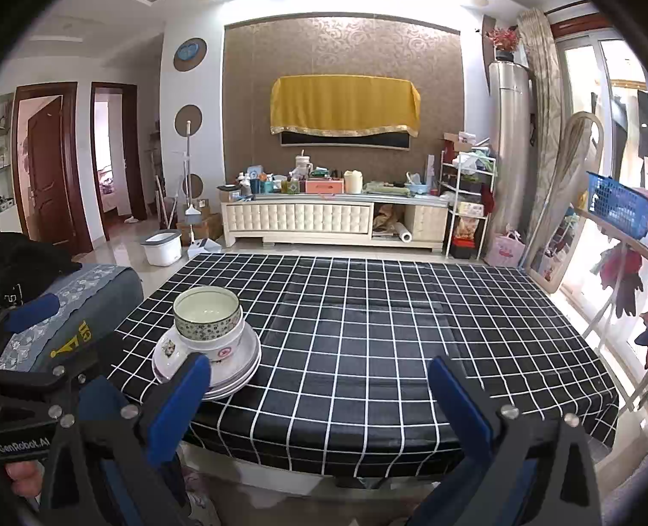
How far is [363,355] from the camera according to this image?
0.41m

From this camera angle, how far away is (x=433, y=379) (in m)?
0.10

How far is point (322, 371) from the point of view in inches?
14.76

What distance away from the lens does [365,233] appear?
182.7cm

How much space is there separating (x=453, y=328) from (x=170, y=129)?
98.51 inches

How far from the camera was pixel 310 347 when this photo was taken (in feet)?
1.39

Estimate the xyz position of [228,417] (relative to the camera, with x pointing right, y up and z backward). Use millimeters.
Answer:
(-127, -204, -285)

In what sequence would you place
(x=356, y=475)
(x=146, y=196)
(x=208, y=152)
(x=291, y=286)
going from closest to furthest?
(x=356, y=475) < (x=291, y=286) < (x=208, y=152) < (x=146, y=196)

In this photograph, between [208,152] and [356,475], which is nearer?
[356,475]

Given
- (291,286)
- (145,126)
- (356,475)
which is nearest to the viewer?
(356,475)

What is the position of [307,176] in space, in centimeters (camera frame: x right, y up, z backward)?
(-11.1, 60.1, -174.1)

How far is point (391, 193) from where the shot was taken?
1.73 meters

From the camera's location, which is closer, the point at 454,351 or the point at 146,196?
the point at 454,351

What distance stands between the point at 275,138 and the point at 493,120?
5.697ft

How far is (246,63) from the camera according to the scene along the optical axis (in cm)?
160.7

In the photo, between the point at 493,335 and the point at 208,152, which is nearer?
the point at 493,335

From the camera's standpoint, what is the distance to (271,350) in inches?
16.31

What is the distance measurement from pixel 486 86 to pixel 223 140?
2.27 metres

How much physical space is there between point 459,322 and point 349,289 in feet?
0.85

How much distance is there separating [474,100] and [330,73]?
1.19 meters

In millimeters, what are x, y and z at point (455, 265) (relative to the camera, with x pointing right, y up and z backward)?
(399, -3, -723)

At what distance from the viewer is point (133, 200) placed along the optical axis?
9.319 feet

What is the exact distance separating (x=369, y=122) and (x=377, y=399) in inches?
74.07
